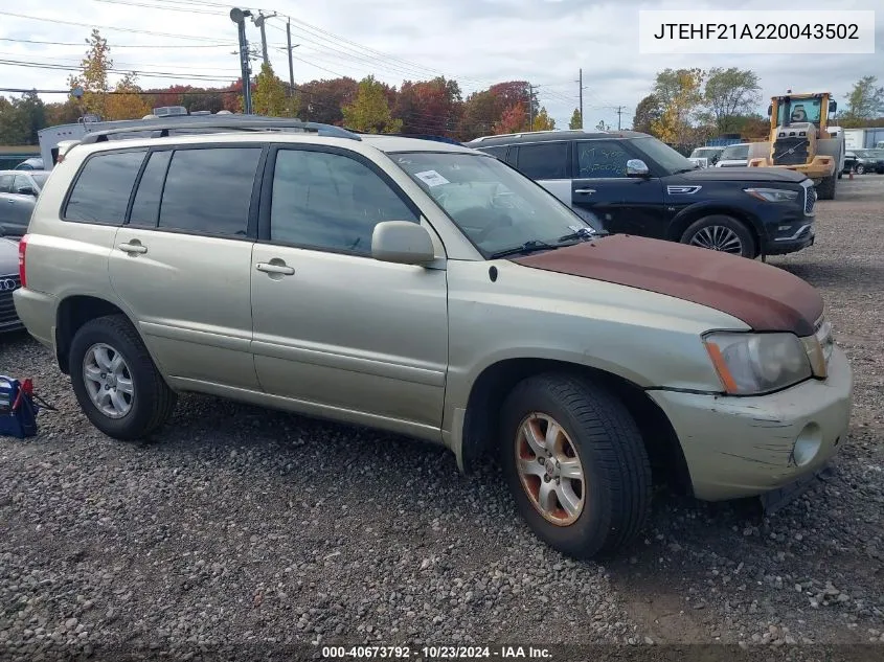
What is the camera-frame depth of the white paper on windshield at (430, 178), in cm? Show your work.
Edges: (415, 174), (450, 182)
Physical span across the view ≈ 17.3 cm
Apparent span = √((450 - 415)² + (182 - 174)²) = 36 px
Focal length ≈ 760 px
Distance from the camera = focal length · physical span / apparent span = 760 · 17.3 / 36 = 365.2 cm
